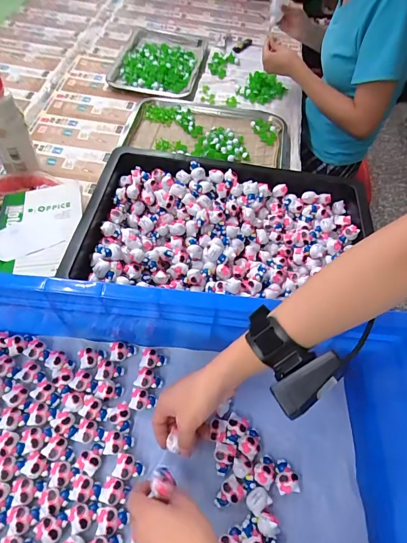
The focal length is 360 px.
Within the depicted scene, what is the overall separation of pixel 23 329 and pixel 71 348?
0.071m

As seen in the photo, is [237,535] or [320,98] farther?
[320,98]

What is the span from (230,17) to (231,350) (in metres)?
1.274

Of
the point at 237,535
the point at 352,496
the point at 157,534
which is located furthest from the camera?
the point at 352,496

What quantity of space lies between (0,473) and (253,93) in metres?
0.930

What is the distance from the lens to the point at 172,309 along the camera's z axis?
395mm

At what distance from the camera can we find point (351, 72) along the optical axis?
0.789m

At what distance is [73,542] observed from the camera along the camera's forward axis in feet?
1.214

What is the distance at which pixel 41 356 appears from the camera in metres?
0.475

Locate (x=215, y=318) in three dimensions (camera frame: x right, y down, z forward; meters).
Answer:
(0.013, 0.053, 0.404)

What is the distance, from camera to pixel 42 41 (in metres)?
1.038

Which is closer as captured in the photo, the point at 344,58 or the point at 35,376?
the point at 35,376

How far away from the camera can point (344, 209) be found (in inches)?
25.70

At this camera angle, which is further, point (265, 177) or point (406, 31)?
point (406, 31)

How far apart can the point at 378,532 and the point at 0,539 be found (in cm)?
41.5

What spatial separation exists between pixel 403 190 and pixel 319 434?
1.935 metres

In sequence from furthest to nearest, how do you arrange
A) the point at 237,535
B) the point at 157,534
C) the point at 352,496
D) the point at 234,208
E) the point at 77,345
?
the point at 234,208 → the point at 77,345 → the point at 352,496 → the point at 237,535 → the point at 157,534

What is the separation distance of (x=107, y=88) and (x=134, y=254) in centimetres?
58.9

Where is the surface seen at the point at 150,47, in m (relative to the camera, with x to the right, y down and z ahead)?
(-0.151, -0.638, 1.011)

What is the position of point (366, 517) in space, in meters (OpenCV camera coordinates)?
(0.190, 0.288, 0.415)

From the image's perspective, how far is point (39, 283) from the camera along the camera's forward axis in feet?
1.265

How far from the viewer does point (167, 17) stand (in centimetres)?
119.1

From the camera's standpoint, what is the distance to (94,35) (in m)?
1.068
